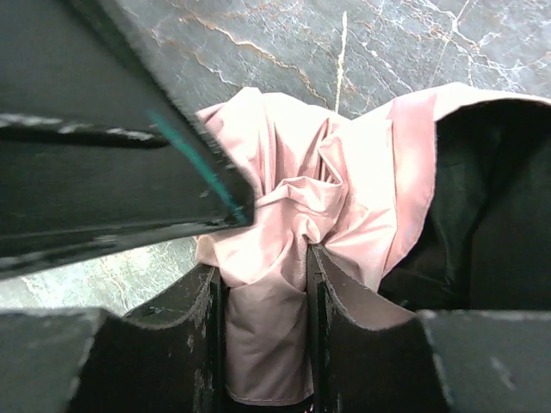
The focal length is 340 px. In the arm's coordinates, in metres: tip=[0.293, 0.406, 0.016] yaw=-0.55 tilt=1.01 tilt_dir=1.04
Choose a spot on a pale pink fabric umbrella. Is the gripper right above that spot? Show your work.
Pale pink fabric umbrella: pixel (293, 198)
Spot straight below the gripper: (269, 247)
Offset right in the image ≈ 0.010 m
Offset up in the image ≈ 0.018 m
Image right, in the arm's axes = (cos(yaw), sin(yaw)) = (cos(-0.55), sin(-0.55)) = (0.853, -0.523)
Image up, in the arm's axes = (-sin(yaw), cos(yaw)) = (0.523, 0.853)
Move = offset right * image right + offset up * image up = 0.010 * (0.853, -0.523) + 0.018 * (0.523, 0.853) = (0.018, 0.010) m
Target = tip + move = (0.293, 0.406) + (0.018, 0.010) = (0.311, 0.416) m
Distance to move = sqrt(0.018^2 + 0.010^2) = 0.021 m
Lined up (within 0.02 m)? 0.021 >= 0.02, so no
